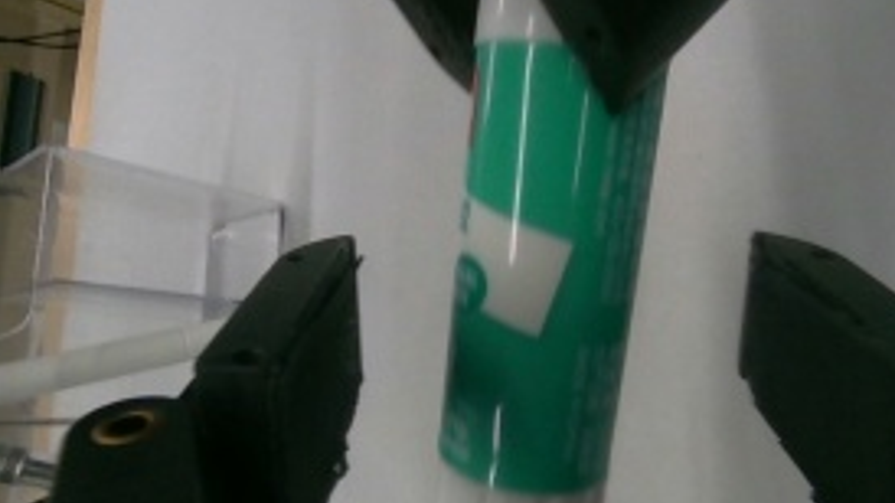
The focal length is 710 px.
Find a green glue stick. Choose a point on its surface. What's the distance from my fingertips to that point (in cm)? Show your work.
Where the fingertips would meet: pixel (541, 292), depth ~ 11.4 cm
Green glue stick: pixel (560, 171), depth ~ 8.4 cm
Ahead = object depth - fingertip depth = 8.4 - 11.4 = -3.0 cm
Right of the fingertips ~ 0.0 cm
Down from the fingertips ~ -1.6 cm
Distance = sqrt(ahead**2 + right**2 + down**2) = sqrt((-3.0)**2 + 0.0**2 + (-1.6)**2) = 3.4 cm
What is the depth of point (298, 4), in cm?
30.0
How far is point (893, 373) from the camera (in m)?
0.068
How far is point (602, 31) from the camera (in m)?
0.075
